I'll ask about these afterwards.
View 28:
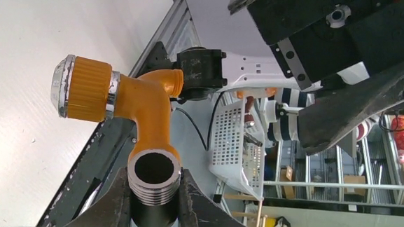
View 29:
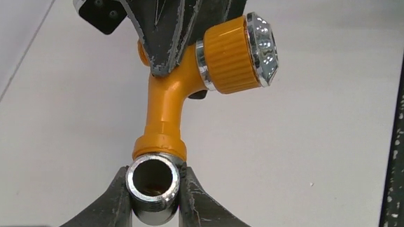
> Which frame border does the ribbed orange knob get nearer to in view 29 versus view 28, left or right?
Right
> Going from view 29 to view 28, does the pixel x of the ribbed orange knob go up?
No
